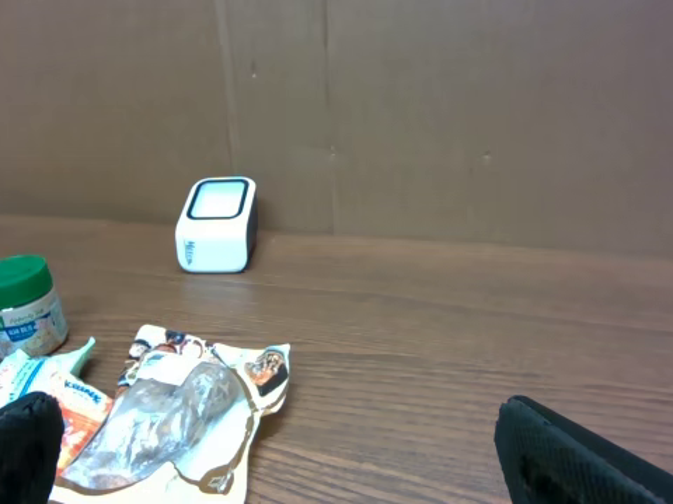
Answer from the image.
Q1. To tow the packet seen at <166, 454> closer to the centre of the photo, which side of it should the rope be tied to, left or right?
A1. right

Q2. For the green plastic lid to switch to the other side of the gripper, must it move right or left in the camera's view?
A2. right

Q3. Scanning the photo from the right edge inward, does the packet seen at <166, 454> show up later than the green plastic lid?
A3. no

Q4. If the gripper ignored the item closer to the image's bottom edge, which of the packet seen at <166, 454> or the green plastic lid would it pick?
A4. the green plastic lid

